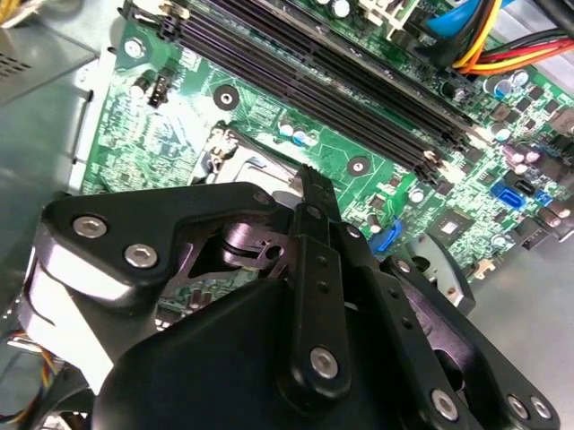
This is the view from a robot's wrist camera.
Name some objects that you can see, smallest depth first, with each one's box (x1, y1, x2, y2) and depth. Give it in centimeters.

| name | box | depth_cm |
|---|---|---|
| yellow cable | [453, 0, 502, 68] | 11.0 |
| red cable | [480, 39, 572, 63] | 11.5 |
| yellow cable | [472, 48, 555, 71] | 12.4 |
| black ram slot | [179, 13, 435, 183] | 14.6 |
| black ram slot | [207, 0, 464, 150] | 15.5 |
| black chip | [465, 147, 484, 163] | 16.5 |
| black chip | [529, 87, 544, 100] | 16.6 |
| black chip | [516, 98, 532, 112] | 16.9 |
| black chip | [544, 99, 560, 114] | 16.9 |
| black chip | [505, 110, 520, 124] | 17.2 |
| silver capacitor | [502, 145, 526, 164] | 17.4 |
| black chip | [436, 181, 455, 196] | 17.5 |
| green motherboard | [82, 0, 574, 308] | 17.7 |
| black chip | [480, 172, 496, 185] | 19.2 |
| black chip | [369, 195, 385, 210] | 19.9 |
| black chip | [428, 208, 475, 247] | 20.9 |

